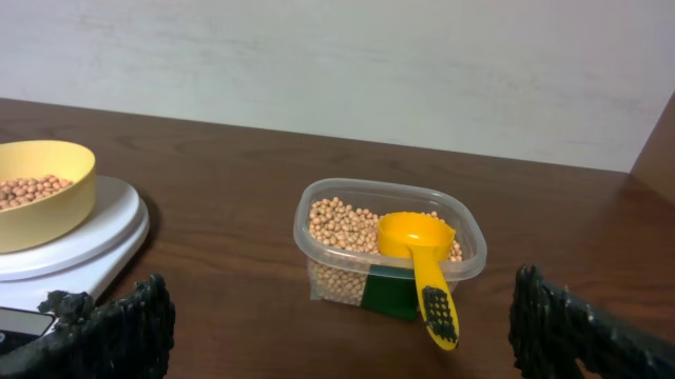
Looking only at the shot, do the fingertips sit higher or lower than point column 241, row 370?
higher

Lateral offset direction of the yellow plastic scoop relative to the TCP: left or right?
right

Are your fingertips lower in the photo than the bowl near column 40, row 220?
yes

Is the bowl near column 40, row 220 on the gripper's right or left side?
left

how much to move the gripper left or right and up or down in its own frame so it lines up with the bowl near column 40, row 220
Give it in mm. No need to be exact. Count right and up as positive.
(-217, -54)

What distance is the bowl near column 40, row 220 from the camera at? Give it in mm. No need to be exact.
249

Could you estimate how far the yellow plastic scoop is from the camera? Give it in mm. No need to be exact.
297

